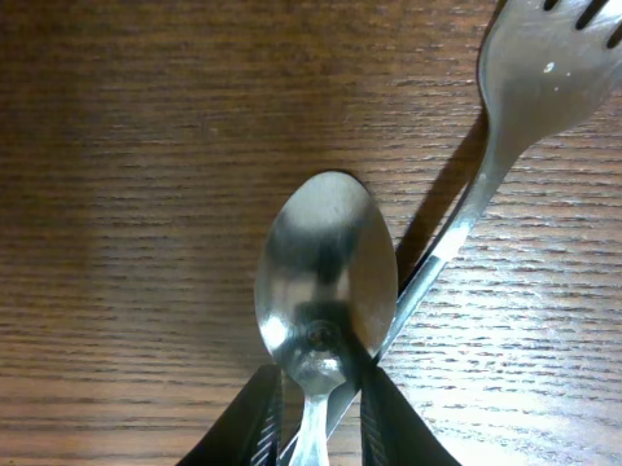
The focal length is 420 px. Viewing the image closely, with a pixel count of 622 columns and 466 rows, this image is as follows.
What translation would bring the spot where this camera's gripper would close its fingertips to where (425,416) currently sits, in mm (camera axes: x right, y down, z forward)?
(28, 12, 11)

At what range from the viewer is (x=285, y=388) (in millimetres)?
104

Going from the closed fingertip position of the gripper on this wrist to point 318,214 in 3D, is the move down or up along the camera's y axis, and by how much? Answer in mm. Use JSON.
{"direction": "up", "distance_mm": 38}

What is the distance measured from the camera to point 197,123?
0.079 m

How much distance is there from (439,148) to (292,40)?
1.31 inches

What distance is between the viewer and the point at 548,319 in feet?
0.308

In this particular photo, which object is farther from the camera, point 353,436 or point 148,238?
point 353,436

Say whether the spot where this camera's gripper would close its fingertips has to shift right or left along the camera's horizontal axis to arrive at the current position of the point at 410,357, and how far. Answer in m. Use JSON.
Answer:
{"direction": "right", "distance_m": 0.022}

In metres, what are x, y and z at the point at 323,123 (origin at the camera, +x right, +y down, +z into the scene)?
(0.002, -0.020, 0.078)

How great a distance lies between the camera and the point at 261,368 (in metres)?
0.089

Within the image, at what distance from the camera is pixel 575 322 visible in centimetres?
9.4

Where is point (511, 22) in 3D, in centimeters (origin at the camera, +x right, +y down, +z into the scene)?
(3.4, -3.6, 7.0)

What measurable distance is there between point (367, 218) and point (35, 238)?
7.0 centimetres

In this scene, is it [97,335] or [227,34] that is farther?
[97,335]

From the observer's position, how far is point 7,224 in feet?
0.289

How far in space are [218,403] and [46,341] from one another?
4.4cm

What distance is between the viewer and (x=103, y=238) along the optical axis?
0.292 ft

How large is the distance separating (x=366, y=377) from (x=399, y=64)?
6.1cm

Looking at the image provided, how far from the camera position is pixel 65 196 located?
0.085 metres

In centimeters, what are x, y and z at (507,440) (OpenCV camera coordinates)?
(5.2, 5.5, 10.9)

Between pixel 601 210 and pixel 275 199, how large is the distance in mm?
66

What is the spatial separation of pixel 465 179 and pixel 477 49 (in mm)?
23

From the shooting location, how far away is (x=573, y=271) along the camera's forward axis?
8.9 cm

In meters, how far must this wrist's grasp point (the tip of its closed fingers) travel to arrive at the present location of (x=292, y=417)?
0.018
